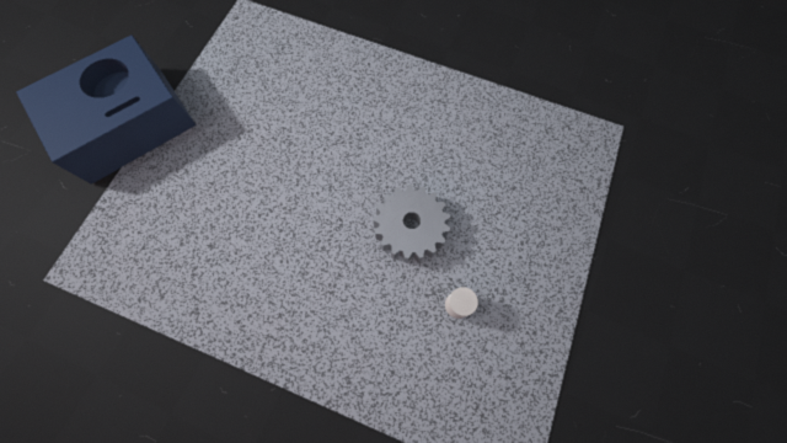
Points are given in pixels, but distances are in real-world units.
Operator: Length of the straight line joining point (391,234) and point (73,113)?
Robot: 23.9 centimeters.
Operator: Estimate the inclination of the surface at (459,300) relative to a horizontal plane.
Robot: 0 degrees.
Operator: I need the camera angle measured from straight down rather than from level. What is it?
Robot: 18 degrees.
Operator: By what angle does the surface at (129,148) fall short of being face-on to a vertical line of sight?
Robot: 90 degrees.
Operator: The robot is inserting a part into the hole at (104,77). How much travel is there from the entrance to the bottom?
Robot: 1.5 centimeters.
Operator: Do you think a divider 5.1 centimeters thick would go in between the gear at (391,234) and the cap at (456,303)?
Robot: No.
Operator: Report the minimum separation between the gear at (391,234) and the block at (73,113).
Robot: 16.4 centimeters.
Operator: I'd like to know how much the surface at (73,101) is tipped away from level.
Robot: 0 degrees.
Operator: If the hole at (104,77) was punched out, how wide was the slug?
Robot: 3.5 centimeters.
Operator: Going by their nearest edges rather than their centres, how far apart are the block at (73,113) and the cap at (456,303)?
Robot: 23.9 centimeters.
